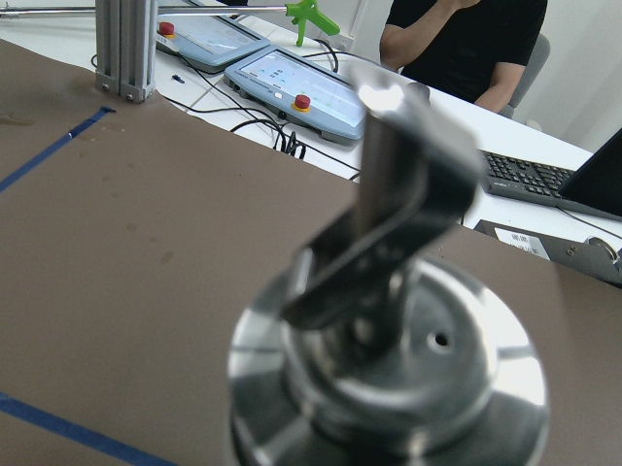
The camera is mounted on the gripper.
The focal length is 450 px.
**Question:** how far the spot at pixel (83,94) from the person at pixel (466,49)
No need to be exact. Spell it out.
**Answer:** One hundred twenty centimetres

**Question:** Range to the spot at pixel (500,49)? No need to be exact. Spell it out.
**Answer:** One hundred thirty-eight centimetres

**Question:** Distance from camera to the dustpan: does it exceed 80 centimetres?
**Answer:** Dustpan not found

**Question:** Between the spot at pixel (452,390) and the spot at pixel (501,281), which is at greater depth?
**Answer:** The spot at pixel (501,281)

